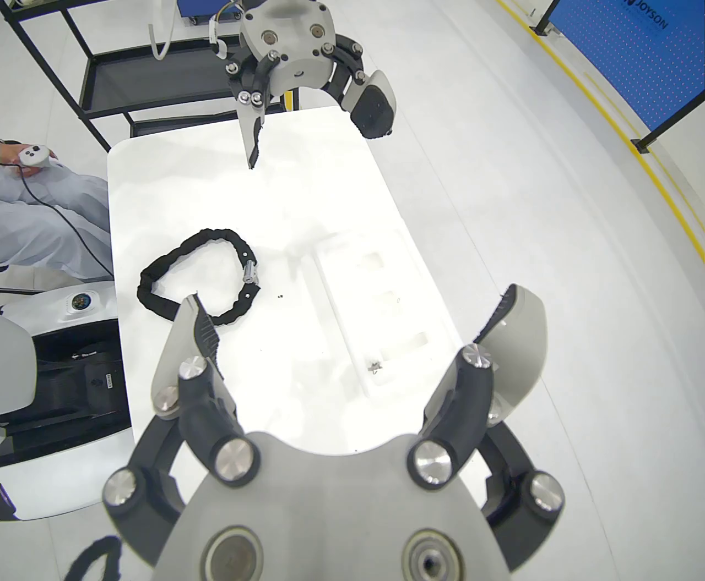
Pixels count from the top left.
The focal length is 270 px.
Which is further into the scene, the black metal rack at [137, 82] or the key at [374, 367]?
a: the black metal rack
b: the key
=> a
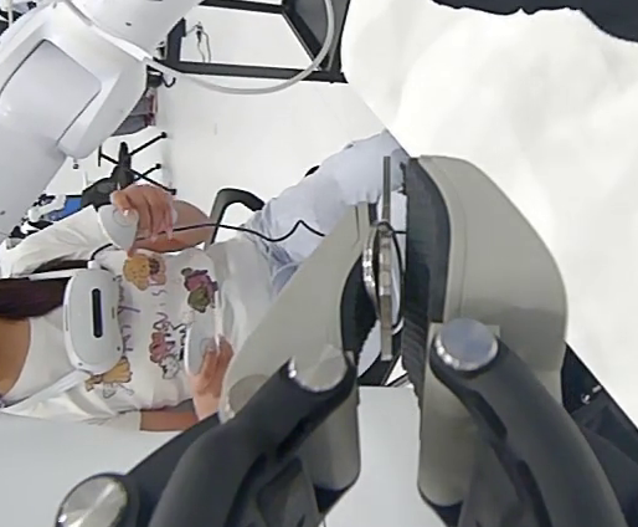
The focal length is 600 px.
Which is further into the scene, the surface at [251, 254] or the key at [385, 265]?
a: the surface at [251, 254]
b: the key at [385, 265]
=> a
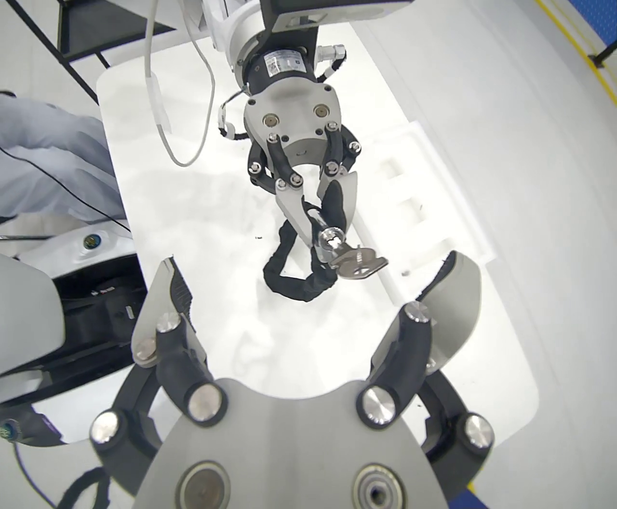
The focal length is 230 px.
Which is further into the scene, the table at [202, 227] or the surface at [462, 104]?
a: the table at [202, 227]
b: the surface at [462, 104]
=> b
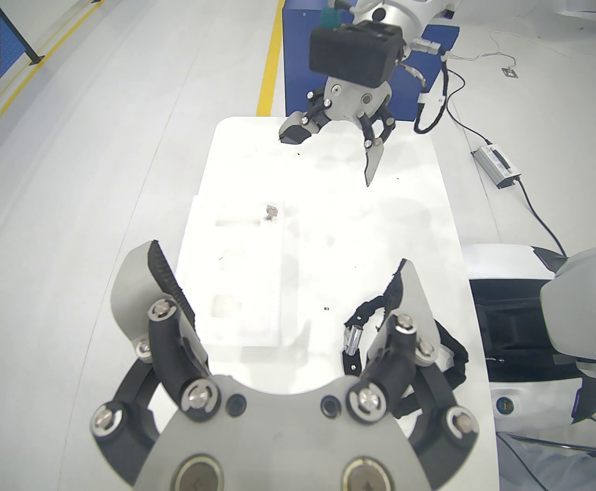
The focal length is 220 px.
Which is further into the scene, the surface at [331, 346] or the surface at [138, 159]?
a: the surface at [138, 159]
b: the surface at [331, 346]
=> a
